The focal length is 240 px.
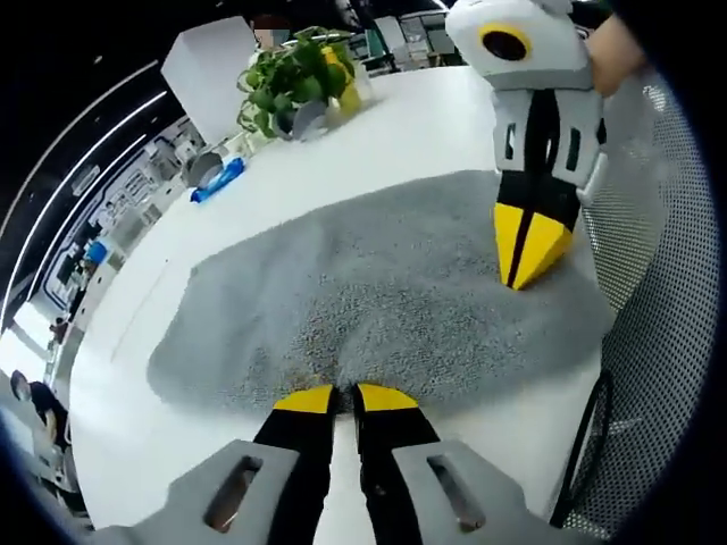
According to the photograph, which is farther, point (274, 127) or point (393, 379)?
point (274, 127)

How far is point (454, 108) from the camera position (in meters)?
0.380

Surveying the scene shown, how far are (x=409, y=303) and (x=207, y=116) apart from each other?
148.10 inches

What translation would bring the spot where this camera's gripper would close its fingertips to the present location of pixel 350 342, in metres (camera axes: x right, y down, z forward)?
(-0.001, -0.013, 0.010)

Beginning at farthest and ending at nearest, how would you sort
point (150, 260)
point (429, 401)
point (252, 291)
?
point (150, 260) → point (252, 291) → point (429, 401)

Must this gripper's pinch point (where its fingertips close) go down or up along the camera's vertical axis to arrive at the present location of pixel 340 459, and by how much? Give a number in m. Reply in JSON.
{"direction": "down", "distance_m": 0.050}

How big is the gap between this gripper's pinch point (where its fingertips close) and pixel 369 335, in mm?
22

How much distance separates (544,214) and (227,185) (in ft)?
2.039

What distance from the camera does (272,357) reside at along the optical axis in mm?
142

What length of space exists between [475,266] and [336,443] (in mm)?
135

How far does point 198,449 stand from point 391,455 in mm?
175

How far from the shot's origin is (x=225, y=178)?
510 millimetres

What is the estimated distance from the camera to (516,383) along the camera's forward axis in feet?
0.303

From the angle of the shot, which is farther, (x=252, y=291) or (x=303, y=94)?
(x=303, y=94)

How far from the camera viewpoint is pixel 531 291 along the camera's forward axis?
118mm

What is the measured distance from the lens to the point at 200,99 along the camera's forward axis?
6.796 feet

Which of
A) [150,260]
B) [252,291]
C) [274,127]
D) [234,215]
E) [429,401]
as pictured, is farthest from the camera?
[274,127]

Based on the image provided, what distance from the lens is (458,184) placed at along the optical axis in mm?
196

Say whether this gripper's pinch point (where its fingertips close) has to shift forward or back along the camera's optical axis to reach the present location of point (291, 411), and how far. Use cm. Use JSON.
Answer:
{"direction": "back", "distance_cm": 4.5}

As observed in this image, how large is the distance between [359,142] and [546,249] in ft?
1.188

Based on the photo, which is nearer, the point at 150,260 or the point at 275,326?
the point at 275,326

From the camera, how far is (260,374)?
0.447ft

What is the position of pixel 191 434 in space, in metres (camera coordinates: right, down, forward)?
(-0.137, 0.132, 0.131)

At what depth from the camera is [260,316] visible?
0.169 metres

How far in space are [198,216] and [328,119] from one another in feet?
1.322

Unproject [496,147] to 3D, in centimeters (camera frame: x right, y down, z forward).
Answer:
(9.4, -8.6, 12.3)

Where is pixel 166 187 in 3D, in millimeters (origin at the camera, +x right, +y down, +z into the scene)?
(-2093, -973, 1904)
